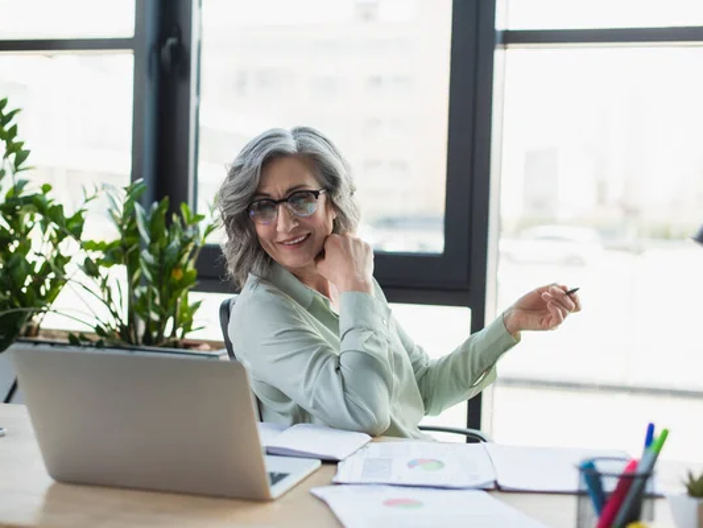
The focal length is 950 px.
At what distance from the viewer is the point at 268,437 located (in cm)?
178

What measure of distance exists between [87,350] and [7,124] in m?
2.22

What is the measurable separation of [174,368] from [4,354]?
2.15 meters

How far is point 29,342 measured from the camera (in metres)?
3.22

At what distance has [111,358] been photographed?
1.37 meters

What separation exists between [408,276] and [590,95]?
33.3 inches

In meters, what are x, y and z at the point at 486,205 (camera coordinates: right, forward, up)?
(0.44, 3.11, 0.19)

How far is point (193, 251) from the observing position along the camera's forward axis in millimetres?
3359

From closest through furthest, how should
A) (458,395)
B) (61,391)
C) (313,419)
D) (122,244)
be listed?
(61,391), (313,419), (458,395), (122,244)

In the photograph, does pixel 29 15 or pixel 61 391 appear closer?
pixel 61 391

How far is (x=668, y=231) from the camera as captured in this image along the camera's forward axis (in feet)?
10.2

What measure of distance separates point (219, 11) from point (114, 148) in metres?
0.63

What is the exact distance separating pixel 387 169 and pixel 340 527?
6.89 feet

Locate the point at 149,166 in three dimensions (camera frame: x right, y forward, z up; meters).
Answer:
(-0.72, 3.37, 0.35)

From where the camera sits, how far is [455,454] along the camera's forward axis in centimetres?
164

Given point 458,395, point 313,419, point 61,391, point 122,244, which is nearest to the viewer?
point 61,391

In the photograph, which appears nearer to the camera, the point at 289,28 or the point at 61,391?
the point at 61,391

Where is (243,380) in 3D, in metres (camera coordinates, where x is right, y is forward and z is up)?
(-0.15, 1.31, -0.16)

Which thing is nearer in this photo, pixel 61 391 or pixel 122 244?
pixel 61 391

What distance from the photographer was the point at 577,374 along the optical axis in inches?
128

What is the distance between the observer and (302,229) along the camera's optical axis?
227 centimetres

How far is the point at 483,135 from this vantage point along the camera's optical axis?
10.2 ft

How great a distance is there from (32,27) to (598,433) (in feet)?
8.36
